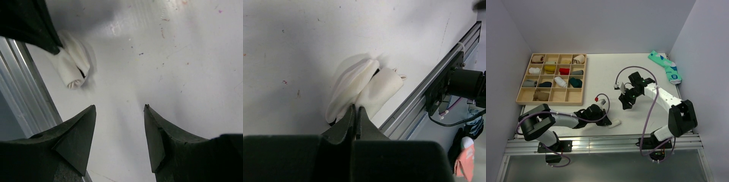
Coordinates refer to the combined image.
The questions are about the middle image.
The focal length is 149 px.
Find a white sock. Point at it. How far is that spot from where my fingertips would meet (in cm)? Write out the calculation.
Where the fingertips would meet: at (358, 109), depth ≈ 14.9 cm
White sock: at (368, 89), depth ≈ 15.1 cm
Ahead = object depth − fingertip depth = 15.1 − 14.9 = 0.2 cm
Right of the fingertips ≈ 1.1 cm
Down from the fingertips ≈ -2.0 cm
Straight-line distance = √(ahead² + right² + down²) = √(0.2² + 1.1² + (-2.0)²) = 2.3 cm
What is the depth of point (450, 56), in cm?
35.4
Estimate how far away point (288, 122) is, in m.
0.120
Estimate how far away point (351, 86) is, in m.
0.145
